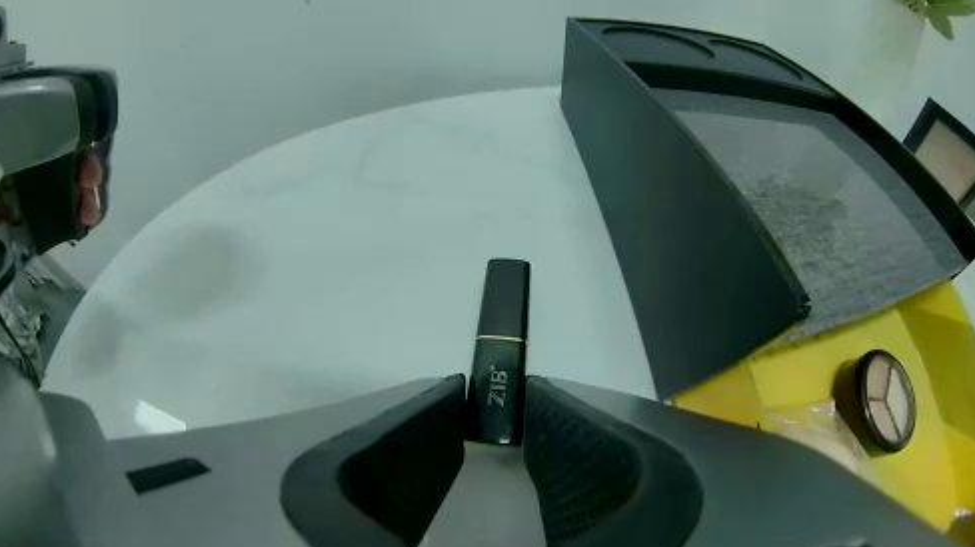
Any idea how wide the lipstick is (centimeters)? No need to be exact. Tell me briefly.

About 2 centimeters.

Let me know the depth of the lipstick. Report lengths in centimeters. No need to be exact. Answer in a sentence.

I'd say 11 centimeters.

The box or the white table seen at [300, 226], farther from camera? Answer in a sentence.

The white table is further away.

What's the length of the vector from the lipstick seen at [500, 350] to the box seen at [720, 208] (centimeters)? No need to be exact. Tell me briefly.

Just about 9 centimeters.

